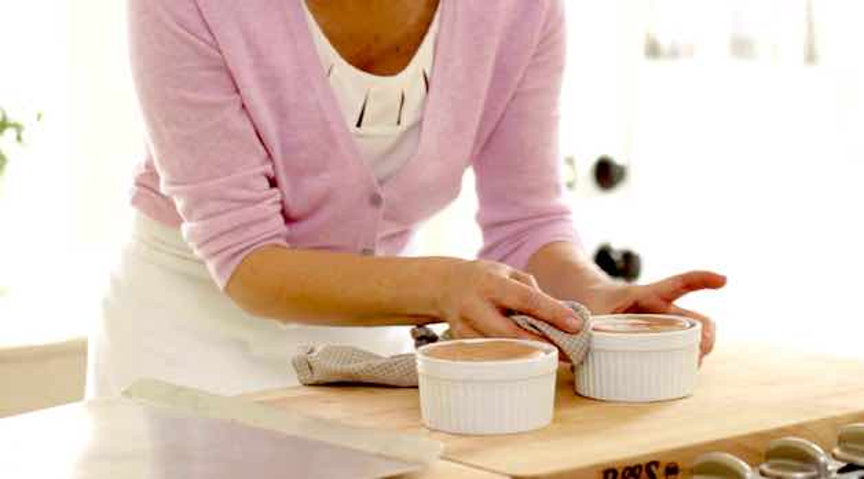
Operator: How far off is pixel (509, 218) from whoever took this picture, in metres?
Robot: It's 2.033 metres away.
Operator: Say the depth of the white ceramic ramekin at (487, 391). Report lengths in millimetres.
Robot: Depth: 1480 millimetres.
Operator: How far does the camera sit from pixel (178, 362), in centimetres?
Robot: Maybe 193.4 centimetres.
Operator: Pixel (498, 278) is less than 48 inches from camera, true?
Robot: No.
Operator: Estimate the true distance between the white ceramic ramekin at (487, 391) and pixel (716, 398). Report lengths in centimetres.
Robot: Approximately 20.1 centimetres.
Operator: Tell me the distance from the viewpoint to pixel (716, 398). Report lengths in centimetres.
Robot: Depth: 157.3 centimetres.
